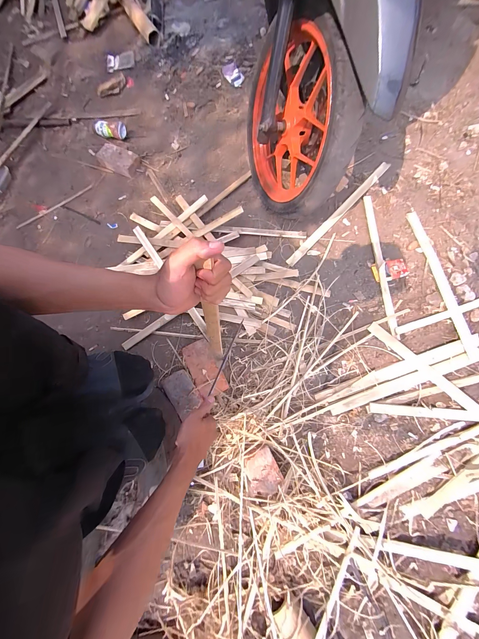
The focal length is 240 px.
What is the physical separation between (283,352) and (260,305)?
170 millimetres

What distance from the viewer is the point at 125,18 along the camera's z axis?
1182 mm

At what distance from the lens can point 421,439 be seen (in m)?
0.70

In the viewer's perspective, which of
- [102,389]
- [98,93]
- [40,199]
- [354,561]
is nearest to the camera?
[102,389]

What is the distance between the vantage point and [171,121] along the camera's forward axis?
102.7 cm

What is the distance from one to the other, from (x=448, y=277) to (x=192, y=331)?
2.861 ft

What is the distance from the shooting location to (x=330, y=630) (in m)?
0.59

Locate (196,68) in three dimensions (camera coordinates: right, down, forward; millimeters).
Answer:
(-189, -1088, 1073)

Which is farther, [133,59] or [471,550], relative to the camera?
[133,59]

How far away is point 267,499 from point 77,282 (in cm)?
71.4

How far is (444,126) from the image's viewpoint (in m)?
0.97

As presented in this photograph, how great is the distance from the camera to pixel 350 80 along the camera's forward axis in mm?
505

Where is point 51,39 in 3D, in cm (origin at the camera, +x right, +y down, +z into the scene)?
(-88.5, -131.3, 115.4)

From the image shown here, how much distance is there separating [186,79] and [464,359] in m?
1.51

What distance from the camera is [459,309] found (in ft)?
2.57

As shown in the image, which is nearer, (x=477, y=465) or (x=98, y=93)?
(x=477, y=465)

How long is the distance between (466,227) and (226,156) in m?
0.92

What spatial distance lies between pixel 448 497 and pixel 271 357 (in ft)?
2.00

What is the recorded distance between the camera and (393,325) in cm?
78.1

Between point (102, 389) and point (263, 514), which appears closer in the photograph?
point (102, 389)

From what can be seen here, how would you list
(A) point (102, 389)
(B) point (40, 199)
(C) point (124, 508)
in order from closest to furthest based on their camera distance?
(A) point (102, 389) → (C) point (124, 508) → (B) point (40, 199)

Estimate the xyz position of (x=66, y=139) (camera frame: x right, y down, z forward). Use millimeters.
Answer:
(-770, -798, 1085)

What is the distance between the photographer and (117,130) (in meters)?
0.99
